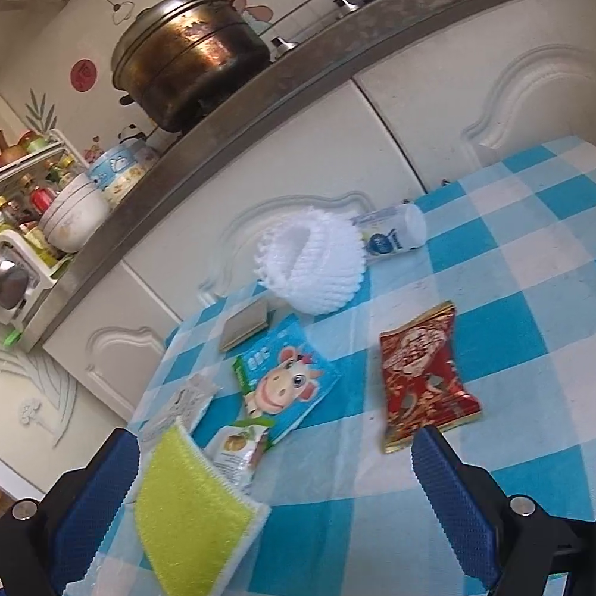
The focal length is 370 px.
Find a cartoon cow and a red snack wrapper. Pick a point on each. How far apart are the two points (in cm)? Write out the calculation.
Cartoon cow: at (291, 382), depth ≈ 25.3 cm
Red snack wrapper: at (426, 393), depth ≈ 17.2 cm
Gap in the image plane ≈ 6.6 cm
Depth gap = 25.3 − 17.2 = 8.1 cm
Total distance = √(gap in the image plane² + depth gap²) = √(6.6² + 8.1²) = 10.4 cm
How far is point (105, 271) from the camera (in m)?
0.540
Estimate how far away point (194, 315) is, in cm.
55.6
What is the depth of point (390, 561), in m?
0.134
